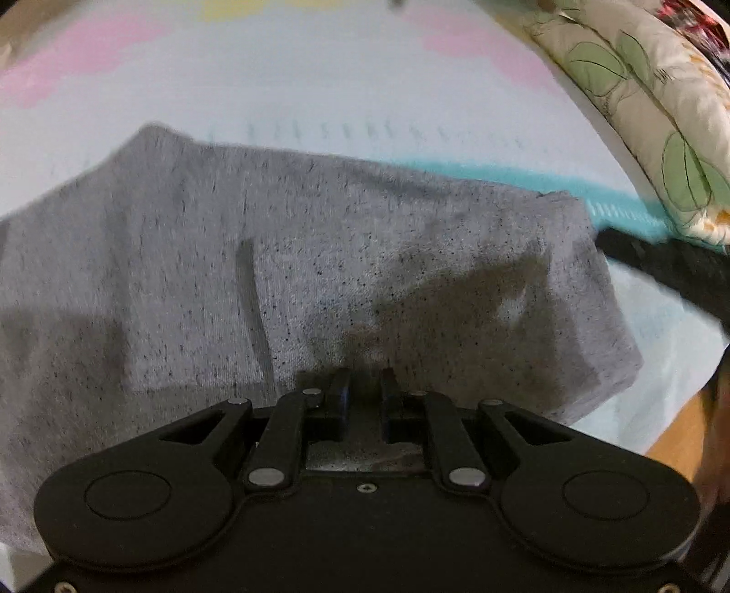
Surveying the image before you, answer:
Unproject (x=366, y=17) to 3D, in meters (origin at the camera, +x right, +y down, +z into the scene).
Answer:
(-0.012, -0.417, 0.356)

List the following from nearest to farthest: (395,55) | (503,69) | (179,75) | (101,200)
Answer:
(101,200)
(179,75)
(395,55)
(503,69)

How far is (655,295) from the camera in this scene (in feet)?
0.83

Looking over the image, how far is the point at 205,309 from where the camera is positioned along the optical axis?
0.15 meters

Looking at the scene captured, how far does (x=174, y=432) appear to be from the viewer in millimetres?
71

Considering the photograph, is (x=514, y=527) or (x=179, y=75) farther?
(x=179, y=75)

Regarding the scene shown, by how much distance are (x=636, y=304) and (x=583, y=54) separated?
60.9 centimetres

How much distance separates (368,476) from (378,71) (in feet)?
1.19

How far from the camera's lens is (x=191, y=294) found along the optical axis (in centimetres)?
14.8

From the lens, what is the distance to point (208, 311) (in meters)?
0.15

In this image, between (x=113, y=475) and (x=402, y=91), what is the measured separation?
0.35 meters

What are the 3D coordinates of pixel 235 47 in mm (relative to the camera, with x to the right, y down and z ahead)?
(-147, -273, 258)

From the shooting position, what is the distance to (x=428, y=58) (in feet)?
1.11

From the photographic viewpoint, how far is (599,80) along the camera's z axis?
44.6 centimetres

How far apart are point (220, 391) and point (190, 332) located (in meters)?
0.03

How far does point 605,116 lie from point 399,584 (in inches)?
29.69

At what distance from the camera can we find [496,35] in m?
0.49

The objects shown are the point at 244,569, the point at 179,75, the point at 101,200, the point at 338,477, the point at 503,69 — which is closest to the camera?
the point at 244,569

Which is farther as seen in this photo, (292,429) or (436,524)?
(292,429)

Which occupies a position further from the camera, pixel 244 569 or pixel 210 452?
pixel 210 452

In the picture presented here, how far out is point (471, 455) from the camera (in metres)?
0.07

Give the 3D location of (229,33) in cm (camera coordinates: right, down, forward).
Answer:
(-16.7, -31.3, 26.7)

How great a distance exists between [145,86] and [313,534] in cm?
35.2
